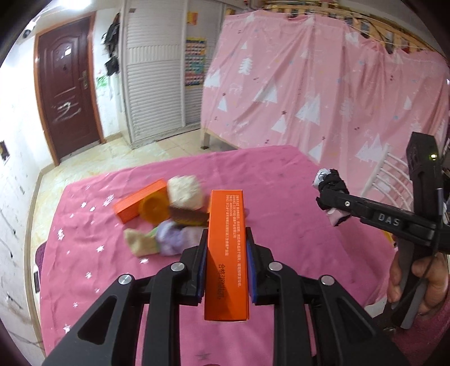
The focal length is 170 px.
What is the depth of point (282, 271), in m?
0.07
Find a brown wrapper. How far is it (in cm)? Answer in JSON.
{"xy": [188, 217], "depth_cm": 18.4}
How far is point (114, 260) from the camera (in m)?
0.17
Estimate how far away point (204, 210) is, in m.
0.25
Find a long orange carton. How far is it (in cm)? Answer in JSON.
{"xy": [227, 253], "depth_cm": 9.4}
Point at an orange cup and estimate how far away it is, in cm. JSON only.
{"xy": [153, 210], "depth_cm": 20.8}
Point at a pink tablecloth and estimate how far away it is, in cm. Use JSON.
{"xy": [84, 253], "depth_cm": 16.3}
